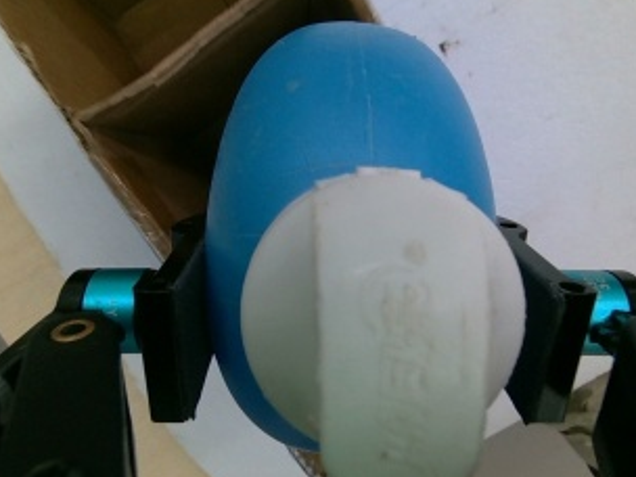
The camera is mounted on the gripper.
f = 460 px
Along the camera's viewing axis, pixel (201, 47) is 170 millimetres out.
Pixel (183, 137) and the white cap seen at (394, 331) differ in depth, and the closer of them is the white cap seen at (394, 331).
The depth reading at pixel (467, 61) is 314 millimetres.
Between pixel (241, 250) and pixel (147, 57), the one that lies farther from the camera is pixel (147, 57).
